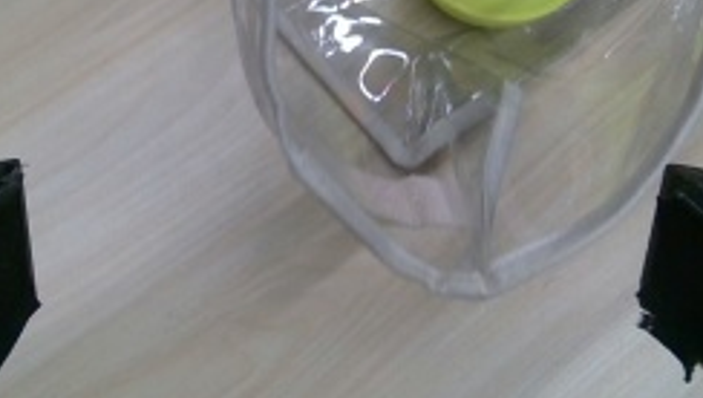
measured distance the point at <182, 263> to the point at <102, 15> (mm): 144
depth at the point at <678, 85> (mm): 343
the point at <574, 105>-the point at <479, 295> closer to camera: point at <479, 295>
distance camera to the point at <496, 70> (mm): 331
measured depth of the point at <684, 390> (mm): 309
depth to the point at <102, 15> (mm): 321
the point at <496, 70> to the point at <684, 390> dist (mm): 172
